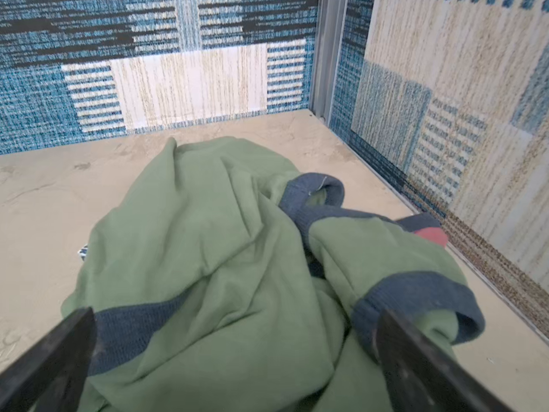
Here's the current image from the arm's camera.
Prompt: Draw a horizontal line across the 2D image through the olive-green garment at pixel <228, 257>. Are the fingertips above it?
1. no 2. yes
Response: 1. no

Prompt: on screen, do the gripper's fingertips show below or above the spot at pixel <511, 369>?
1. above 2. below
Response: 1. above

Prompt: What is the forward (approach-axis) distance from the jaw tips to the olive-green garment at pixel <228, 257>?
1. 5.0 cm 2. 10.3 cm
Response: 1. 5.0 cm

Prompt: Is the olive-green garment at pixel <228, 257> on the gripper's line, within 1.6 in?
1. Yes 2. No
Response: 1. Yes

